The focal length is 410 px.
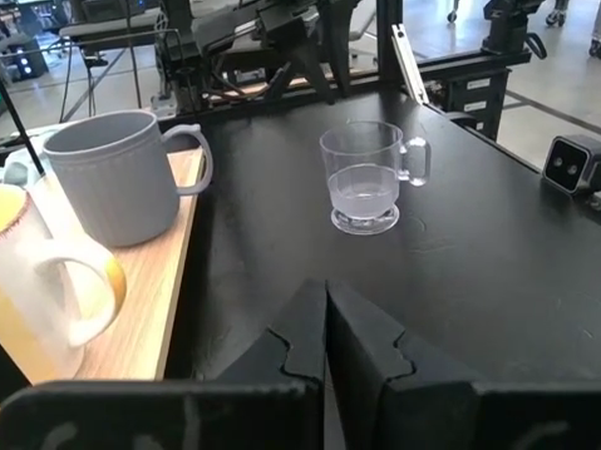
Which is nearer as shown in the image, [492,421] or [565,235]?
[492,421]

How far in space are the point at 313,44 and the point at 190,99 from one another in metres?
0.43

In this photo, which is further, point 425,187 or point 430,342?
point 425,187

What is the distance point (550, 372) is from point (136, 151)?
31.3 centimetres

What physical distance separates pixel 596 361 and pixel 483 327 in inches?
2.52

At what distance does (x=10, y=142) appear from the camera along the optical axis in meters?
0.69

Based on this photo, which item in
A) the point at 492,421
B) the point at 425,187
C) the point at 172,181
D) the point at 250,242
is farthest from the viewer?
the point at 425,187

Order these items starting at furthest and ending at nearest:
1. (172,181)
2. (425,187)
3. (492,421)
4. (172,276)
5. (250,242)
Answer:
(425,187), (250,242), (172,181), (172,276), (492,421)

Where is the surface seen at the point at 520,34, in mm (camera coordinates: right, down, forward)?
(404, -351, 757)

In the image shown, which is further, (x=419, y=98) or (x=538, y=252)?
(x=419, y=98)

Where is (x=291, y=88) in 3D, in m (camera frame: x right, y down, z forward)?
(-0.017, -0.255, 0.760)

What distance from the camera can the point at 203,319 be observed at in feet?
1.02

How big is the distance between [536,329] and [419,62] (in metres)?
0.64

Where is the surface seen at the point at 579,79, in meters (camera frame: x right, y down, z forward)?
(2.019, -1.055, 2.991)

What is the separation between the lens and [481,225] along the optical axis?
375 mm

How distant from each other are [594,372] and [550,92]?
319.1cm

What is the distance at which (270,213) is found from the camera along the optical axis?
0.43 meters

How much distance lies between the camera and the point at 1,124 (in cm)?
350.4

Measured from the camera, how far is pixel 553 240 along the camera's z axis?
1.133 ft

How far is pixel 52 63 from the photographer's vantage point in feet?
14.68

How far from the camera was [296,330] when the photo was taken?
0.07 meters

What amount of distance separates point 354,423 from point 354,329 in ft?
0.06

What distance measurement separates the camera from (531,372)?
0.25m
